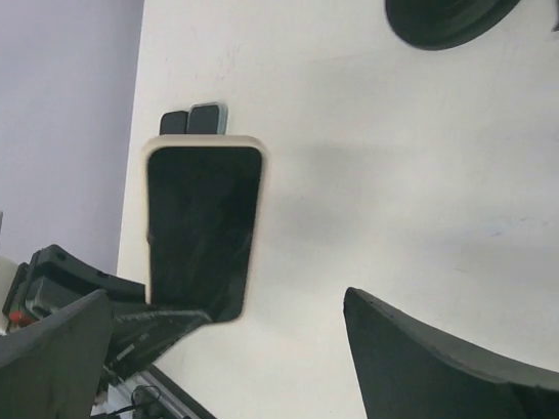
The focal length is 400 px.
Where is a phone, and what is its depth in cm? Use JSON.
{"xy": [205, 178], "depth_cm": 23.4}
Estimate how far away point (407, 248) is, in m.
0.336
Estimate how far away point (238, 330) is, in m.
0.500
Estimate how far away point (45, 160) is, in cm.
71.3
